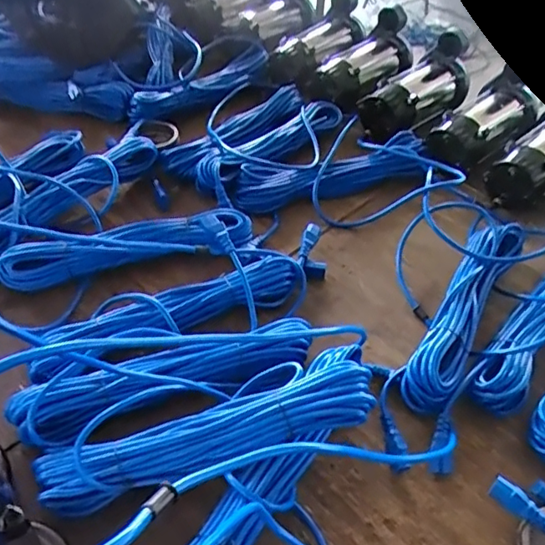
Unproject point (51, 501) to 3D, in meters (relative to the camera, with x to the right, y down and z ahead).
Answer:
(-0.218, 0.226, 0.541)

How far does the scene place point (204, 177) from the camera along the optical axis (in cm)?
92.0

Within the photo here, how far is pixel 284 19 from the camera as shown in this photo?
4.513 feet

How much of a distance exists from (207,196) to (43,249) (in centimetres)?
29.3

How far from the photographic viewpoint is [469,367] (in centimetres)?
67.8

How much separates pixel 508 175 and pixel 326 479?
0.61 meters

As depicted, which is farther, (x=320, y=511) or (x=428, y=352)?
(x=428, y=352)

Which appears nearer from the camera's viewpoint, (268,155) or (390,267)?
(390,267)

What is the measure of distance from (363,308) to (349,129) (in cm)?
41.8

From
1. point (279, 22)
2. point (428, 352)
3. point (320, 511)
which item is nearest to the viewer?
point (320, 511)

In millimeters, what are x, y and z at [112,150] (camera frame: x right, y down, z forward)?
(-264, -201, 904)

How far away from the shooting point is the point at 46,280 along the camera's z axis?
2.481ft

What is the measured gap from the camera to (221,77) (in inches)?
45.92

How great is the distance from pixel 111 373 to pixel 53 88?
73.0 centimetres

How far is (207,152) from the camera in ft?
3.04

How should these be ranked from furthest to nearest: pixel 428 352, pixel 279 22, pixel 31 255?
pixel 279 22 → pixel 31 255 → pixel 428 352

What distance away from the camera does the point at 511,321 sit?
733 millimetres

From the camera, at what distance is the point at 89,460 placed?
1.801ft

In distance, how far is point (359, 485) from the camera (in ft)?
1.96

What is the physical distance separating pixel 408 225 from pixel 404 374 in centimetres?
27.2

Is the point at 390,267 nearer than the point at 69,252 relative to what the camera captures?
No

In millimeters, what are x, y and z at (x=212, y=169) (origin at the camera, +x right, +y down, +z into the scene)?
(-96, -167, 885)

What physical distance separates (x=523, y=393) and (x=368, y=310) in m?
0.22
